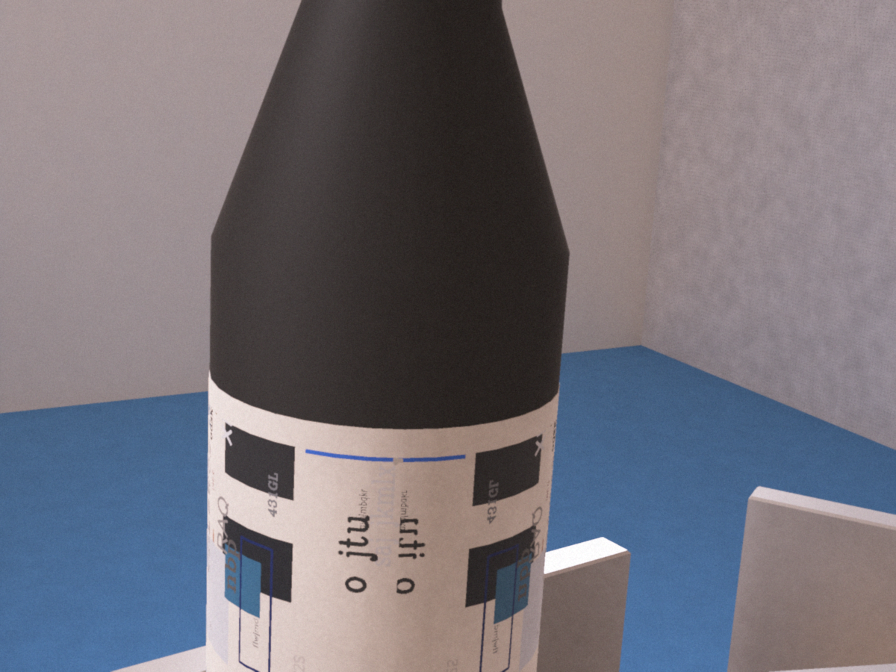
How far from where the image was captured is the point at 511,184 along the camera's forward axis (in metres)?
0.202

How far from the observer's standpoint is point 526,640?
225 mm

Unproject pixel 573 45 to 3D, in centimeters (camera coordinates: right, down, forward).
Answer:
(40.4, -94.0, 425.1)

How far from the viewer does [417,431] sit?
19.9cm

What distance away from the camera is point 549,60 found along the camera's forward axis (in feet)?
13.847

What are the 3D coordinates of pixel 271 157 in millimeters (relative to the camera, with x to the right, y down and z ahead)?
(-27, -27, 202)

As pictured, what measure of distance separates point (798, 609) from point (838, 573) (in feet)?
0.072

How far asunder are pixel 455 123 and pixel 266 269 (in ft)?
0.118

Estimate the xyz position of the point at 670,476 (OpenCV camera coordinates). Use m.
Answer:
(0.580, 0.366, 3.436)

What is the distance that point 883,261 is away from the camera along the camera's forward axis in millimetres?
3726

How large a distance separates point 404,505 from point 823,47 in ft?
12.844

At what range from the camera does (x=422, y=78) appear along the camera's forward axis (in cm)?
19.6

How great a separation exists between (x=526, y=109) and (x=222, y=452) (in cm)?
7.4

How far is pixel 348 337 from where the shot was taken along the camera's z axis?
7.69 inches

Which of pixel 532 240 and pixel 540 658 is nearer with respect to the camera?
pixel 532 240

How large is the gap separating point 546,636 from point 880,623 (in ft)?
0.461

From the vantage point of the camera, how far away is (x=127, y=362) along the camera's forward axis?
376.4cm

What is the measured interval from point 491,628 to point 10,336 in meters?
3.570

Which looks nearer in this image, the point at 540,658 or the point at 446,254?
the point at 446,254

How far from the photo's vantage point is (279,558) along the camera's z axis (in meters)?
0.208
